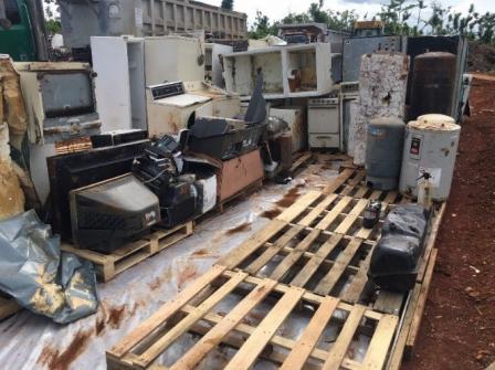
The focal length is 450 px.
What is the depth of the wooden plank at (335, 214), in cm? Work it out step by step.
Endpoints: (349, 196), (319, 229)
True size ≈ 38.8 cm
Size in the image = √((349 - 319)² + (229 - 196)²) = 45 px
Distance = focal length × true size / size in the image = 450 × 38.8 / 45 = 388.0 cm
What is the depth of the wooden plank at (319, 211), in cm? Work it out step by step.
Endpoints: (302, 225), (335, 194)
True size ≈ 40.8 cm
Size in the image = √((335 - 302)² + (225 - 194)²) = 45 px
Distance = focal length × true size / size in the image = 450 × 40.8 / 45 = 408.0 cm
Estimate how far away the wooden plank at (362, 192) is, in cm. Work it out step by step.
Endpoints: (366, 185), (356, 198)
True size ≈ 16.5 cm
Size in the image = √((366 - 356)² + (198 - 185)²) = 16 px
Distance = focal length × true size / size in the image = 450 × 16.5 / 16 = 464.1 cm
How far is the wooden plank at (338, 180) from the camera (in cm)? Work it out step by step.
Endpoints: (325, 193), (352, 168)
True size ≈ 40.2 cm
Size in the image = √((352 - 325)² + (193 - 168)²) = 37 px
Distance = focal length × true size / size in the image = 450 × 40.2 / 37 = 488.9 cm
